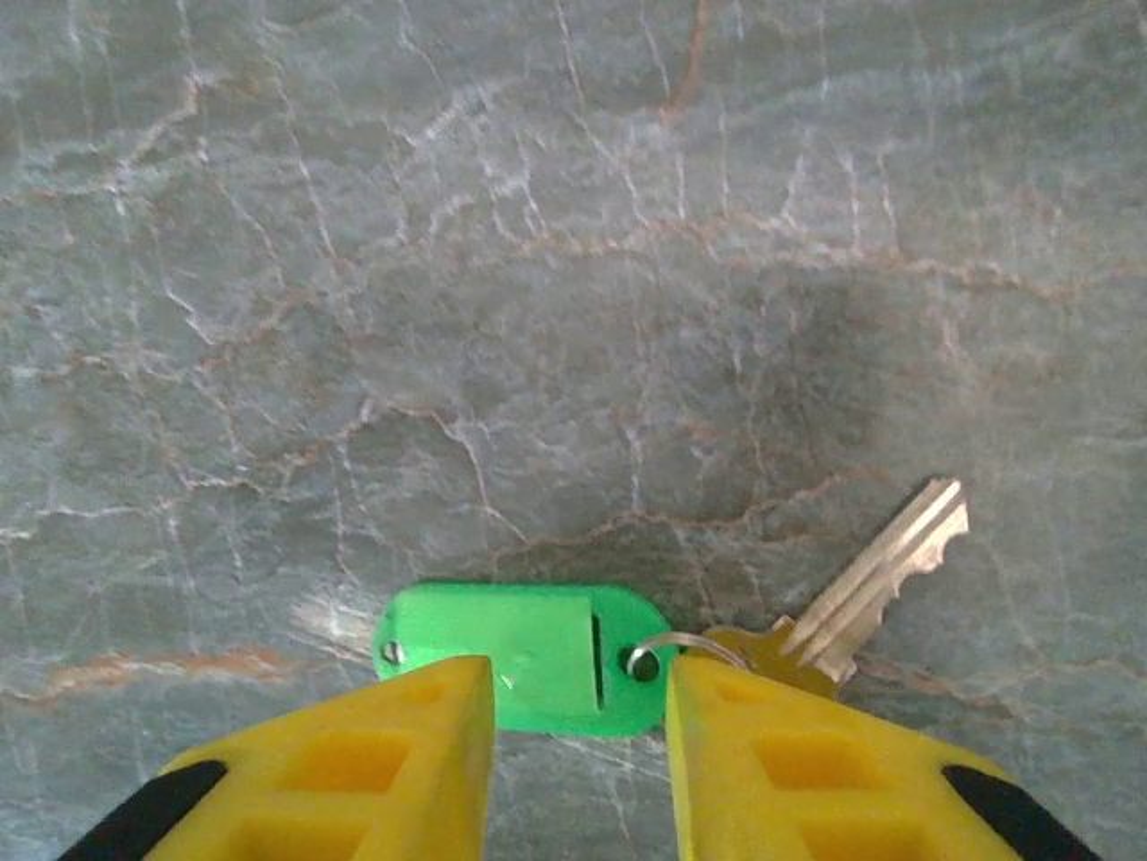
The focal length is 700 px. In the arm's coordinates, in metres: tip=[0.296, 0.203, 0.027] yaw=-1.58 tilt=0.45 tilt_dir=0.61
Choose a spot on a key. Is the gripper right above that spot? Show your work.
Key: pixel (836, 635)
Going straight down, the gripper lands at: (599, 661)
Offset right in the picture ≈ 0.033 m
Offset up in the picture ≈ 0.006 m
Picture right, in the arm's axes = (cos(yaw), sin(yaw)) = (cos(-1.58), sin(-1.58)) = (-0.009, -1.000)
Picture up, in the arm's axes = (-sin(yaw), cos(yaw)) = (1.000, -0.009)
Move = offset right × picture right + offset up × picture up = 0.033 × (-0.009, -1.000) + 0.006 × (1.000, -0.009) = (0.006, -0.033) m
New position = tip + move = (0.296, 0.203) + (0.006, -0.033) = (0.302, 0.170) m
Length of the move = √(0.006² + (-0.033)²) = 0.034 m
Lined up (within 0.02 m)? 0.034 ≥ 0.02, so no
